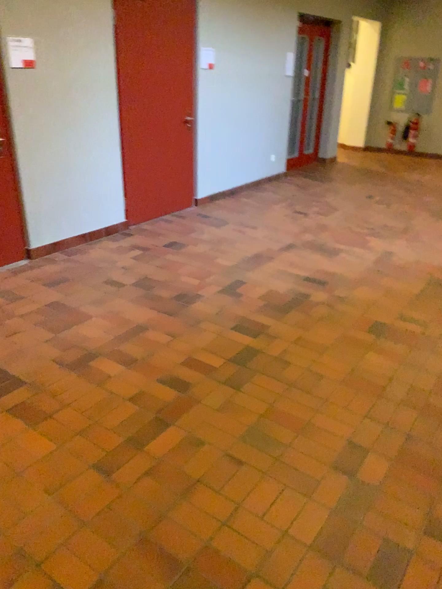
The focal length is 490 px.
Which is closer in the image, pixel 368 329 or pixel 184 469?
pixel 184 469

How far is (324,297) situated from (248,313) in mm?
628

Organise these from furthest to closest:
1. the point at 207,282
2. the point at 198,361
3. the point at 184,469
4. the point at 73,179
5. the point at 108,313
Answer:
1. the point at 73,179
2. the point at 207,282
3. the point at 108,313
4. the point at 198,361
5. the point at 184,469

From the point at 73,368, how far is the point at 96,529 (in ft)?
3.56

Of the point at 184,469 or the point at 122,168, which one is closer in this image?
the point at 184,469

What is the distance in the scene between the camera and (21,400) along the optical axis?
2438 mm

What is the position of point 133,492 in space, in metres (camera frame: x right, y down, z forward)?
(-0.34, 0.80, 1.93)

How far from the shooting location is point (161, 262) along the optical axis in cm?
417

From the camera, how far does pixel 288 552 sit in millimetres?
1704

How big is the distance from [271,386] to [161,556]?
3.59ft

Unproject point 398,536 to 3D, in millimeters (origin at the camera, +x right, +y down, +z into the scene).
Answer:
(644, 896, 1769)

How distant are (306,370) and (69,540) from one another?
1479mm

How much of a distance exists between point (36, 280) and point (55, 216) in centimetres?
79

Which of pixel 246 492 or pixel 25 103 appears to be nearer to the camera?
pixel 246 492

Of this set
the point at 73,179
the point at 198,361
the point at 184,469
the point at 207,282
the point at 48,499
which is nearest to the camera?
the point at 48,499

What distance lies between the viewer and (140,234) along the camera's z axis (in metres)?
4.83

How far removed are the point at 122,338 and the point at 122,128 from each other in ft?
8.57

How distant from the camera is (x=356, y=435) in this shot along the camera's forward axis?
7.37ft

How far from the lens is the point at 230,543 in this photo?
68.1 inches

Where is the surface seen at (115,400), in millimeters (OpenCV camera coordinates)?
(-526, 563, 2453)

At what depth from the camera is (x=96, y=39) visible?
167 inches

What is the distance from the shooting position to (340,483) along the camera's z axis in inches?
78.1

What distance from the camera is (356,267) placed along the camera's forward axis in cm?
413
